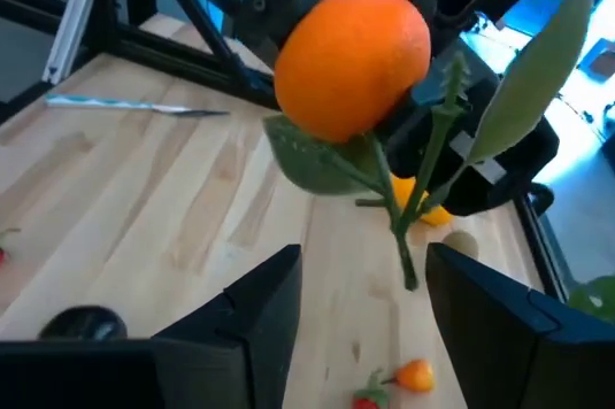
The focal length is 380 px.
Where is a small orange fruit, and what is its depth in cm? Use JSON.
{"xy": [408, 375], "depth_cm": 36.1}
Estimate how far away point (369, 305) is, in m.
0.422
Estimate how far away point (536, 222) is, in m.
0.621
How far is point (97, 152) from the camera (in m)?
0.443
